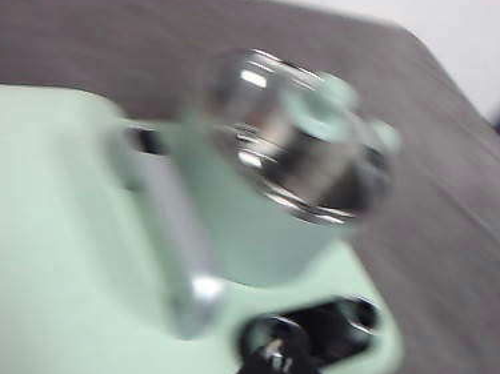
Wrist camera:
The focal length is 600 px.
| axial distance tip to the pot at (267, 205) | 0.25 m |
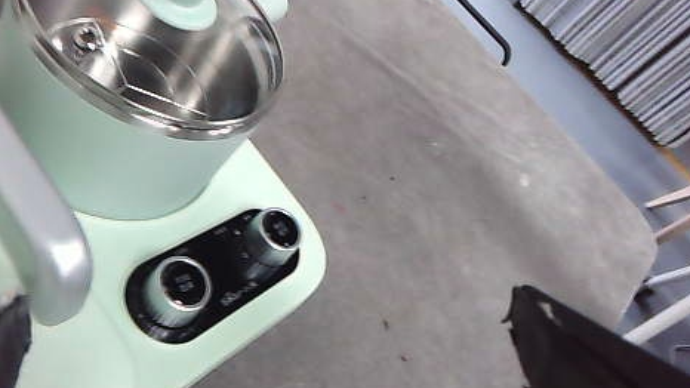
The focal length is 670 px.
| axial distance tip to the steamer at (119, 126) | 0.20 m |
